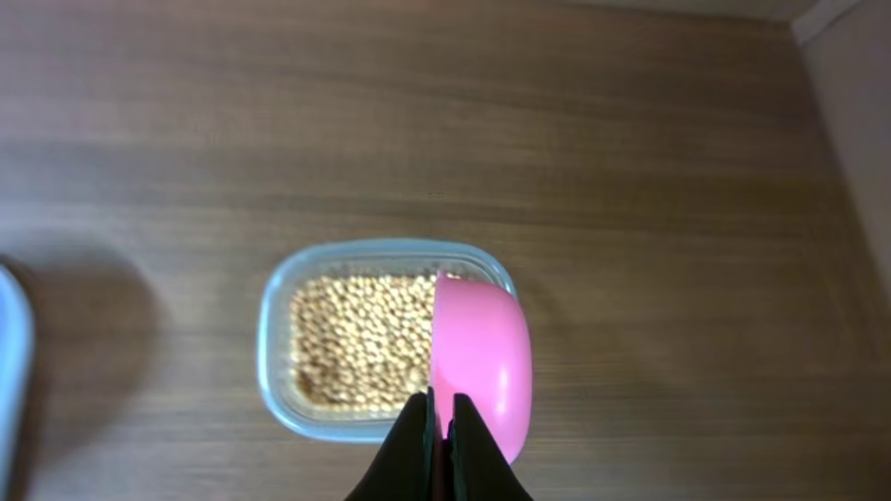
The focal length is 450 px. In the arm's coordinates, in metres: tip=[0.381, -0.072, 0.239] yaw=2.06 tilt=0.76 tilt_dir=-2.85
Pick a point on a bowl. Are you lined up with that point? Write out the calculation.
Bowl: at (382, 256)
Going straight down, the gripper lands at: (379, 403)
Gap right in the image ≈ -0.004 m
Gap up in the image ≈ 0.092 m
Image right, in the arm's axes = (cos(yaw), sin(yaw)) = (cos(2.06), sin(2.06)) = (-0.470, 0.883)
Image up, in the arm's axes = (-sin(yaw), cos(yaw)) = (-0.883, -0.470)
Move = gap right × image right + gap up × image up = -0.004 × (-0.470, 0.883) + 0.092 × (-0.883, -0.470) = (-0.079, -0.047) m
Goal = tip + move = (0.381, -0.072) + (-0.079, -0.047) = (0.302, -0.119) m
Distance to move = √((-0.079)² + (-0.047)²) = 0.092 m
Lined up (within 0.02 m)? 0.092 ≥ 0.02, so no
